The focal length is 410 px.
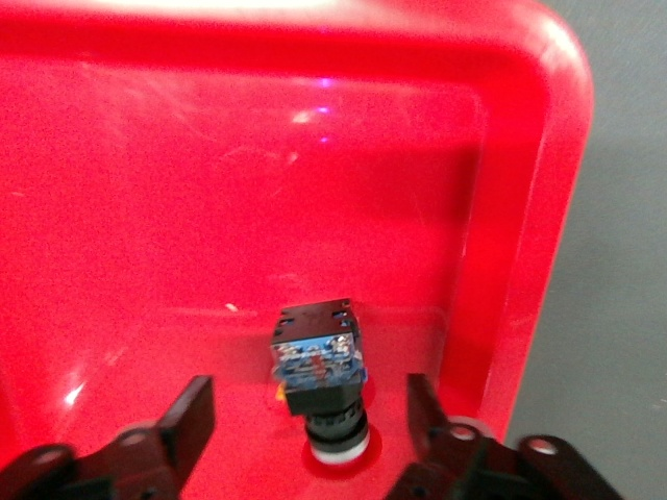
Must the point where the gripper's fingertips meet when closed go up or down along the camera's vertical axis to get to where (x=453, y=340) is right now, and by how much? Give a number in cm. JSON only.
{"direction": "up", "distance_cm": 2.4}

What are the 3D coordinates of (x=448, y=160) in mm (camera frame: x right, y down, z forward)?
(44, -36, 157)

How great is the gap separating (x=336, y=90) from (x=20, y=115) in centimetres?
11.9

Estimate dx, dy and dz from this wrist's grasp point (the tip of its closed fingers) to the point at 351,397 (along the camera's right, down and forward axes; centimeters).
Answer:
(1.7, -0.3, 0.2)

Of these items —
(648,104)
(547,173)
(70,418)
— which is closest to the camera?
(547,173)

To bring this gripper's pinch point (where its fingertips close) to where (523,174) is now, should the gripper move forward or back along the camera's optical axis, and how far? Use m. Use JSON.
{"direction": "back", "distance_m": 0.029}

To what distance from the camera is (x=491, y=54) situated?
4.91 inches

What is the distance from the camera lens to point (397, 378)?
19.8 centimetres

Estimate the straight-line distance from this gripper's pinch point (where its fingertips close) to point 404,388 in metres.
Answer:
0.06

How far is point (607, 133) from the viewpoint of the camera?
0.16 metres

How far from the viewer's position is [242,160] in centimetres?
15.8

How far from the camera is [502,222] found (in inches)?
5.81

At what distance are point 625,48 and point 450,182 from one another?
0.251 ft

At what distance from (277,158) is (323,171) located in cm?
1.9

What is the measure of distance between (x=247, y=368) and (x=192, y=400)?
0.06 meters

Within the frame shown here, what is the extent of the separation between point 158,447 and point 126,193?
0.334ft

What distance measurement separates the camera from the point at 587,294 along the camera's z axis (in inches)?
7.21

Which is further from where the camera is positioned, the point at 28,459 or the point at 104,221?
the point at 104,221

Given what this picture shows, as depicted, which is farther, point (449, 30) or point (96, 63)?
point (96, 63)

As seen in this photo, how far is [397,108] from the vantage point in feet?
0.49

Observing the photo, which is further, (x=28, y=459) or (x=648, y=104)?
(x=648, y=104)

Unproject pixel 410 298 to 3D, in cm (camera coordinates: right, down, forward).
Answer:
(3.3, 2.0, 18.1)

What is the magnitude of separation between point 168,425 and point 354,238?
9.6cm

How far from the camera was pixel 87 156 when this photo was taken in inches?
6.18

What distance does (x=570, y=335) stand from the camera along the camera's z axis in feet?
0.63

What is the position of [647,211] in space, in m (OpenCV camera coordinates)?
(0.131, -0.018, 0.168)

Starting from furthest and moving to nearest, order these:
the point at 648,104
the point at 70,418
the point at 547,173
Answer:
1. the point at 70,418
2. the point at 648,104
3. the point at 547,173
